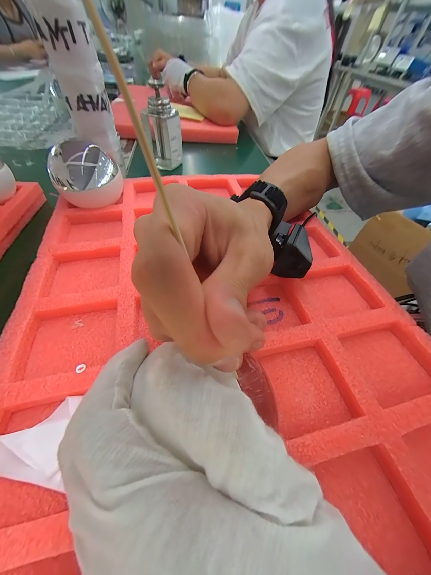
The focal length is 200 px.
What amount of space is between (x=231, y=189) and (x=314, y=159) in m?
0.129

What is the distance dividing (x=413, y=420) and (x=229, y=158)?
59.2 cm

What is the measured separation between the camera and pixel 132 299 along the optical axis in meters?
0.176

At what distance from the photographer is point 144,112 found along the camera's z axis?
0.345 meters

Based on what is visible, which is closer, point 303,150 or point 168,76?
point 303,150

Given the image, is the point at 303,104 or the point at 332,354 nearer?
the point at 332,354

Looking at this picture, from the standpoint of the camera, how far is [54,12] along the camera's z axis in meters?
0.212

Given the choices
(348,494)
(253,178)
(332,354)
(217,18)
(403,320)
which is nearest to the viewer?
(348,494)

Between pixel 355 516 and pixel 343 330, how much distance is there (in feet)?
0.366

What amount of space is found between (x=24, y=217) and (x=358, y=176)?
0.448m

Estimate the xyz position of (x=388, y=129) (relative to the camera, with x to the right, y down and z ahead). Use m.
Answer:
(0.193, -0.176, 0.228)

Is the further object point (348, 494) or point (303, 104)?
point (303, 104)

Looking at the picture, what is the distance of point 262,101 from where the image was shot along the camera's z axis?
1.637ft

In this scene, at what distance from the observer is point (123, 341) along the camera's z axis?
153 millimetres

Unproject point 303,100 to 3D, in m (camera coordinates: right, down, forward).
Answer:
(0.267, -0.566, 0.617)

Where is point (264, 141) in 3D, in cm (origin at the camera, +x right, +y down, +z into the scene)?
(15.7, -47.3, 66.0)

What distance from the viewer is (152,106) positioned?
33.0 centimetres

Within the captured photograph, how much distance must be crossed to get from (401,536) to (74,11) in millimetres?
504

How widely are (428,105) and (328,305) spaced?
21.5 cm

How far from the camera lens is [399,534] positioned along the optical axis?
111mm

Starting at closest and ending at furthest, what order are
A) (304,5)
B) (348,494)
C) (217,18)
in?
(348,494), (304,5), (217,18)

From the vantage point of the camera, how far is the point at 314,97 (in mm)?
608

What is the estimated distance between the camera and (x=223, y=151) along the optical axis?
51.1 centimetres
